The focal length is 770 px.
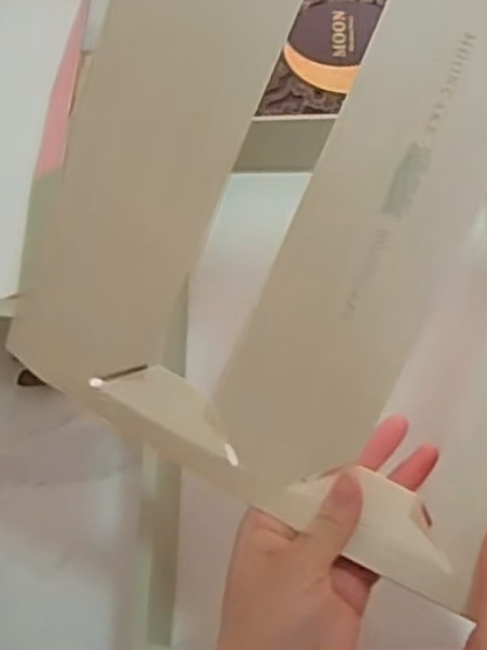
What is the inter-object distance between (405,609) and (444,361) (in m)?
0.22

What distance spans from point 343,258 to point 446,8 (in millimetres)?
126

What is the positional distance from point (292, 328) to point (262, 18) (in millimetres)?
151

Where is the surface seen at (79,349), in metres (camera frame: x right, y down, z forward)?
(-0.088, 0.012, 0.420)

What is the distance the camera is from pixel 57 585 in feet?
1.85

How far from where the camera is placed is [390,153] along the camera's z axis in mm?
356

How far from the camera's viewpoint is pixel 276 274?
381 millimetres

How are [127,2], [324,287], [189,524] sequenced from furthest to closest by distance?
[189,524], [324,287], [127,2]

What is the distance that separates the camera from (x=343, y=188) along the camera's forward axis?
14.25 inches

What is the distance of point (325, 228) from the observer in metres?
0.37

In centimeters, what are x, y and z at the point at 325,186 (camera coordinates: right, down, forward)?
(3.9, -6.7, 36.2)

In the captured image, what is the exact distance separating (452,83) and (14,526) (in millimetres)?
436

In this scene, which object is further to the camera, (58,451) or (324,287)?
(58,451)

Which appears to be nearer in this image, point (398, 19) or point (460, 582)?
point (398, 19)

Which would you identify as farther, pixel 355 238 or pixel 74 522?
pixel 74 522

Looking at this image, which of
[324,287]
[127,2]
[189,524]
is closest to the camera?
[127,2]

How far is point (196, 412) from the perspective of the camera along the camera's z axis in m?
0.42

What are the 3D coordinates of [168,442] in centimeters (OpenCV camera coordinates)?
(-4.0, 6.1, 42.6)

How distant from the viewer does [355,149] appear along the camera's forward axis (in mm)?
356

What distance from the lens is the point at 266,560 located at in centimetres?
39.8

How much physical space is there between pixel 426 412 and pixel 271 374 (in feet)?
0.32

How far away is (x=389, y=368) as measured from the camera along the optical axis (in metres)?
0.39

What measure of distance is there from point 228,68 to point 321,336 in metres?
0.14
